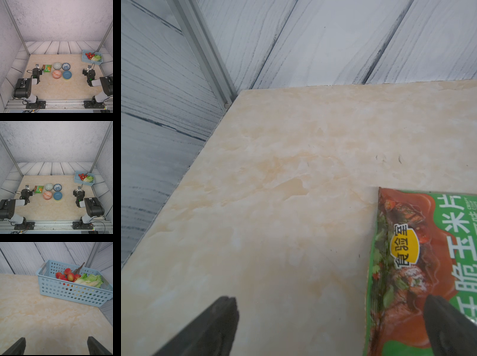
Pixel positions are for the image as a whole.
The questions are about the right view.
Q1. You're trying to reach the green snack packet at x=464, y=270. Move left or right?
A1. Right.

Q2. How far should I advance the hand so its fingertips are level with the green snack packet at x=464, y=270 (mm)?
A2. 28 mm.

